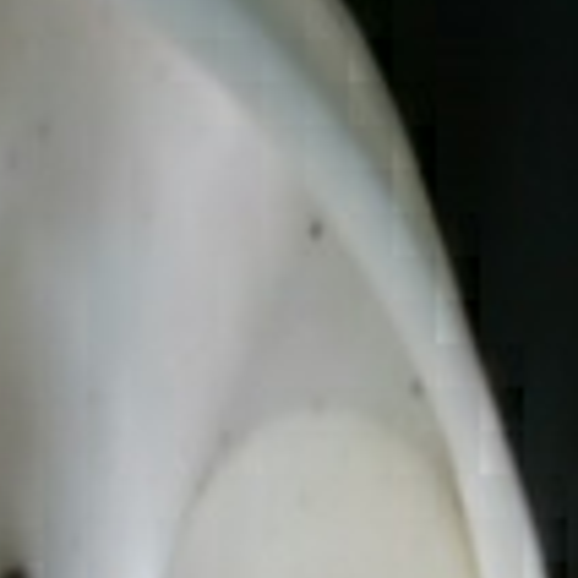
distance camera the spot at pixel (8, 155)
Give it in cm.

From the lens, the spot at pixel (8, 155) is about 6.9 centimeters away.

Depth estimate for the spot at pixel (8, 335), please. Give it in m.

The distance between the lens and the spot at pixel (8, 335) is 0.072 meters.

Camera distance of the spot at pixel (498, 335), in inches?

The z-distance from the camera to the spot at pixel (498, 335) is 3.6 inches.

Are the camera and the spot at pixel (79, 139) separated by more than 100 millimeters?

No

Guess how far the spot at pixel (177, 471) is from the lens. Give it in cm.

From where the picture was taken, the spot at pixel (177, 471) is about 7.6 centimeters away.

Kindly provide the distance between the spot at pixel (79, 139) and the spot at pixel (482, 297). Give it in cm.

The estimated distance from the spot at pixel (482, 297) to the spot at pixel (79, 139) is 4.3 centimeters.

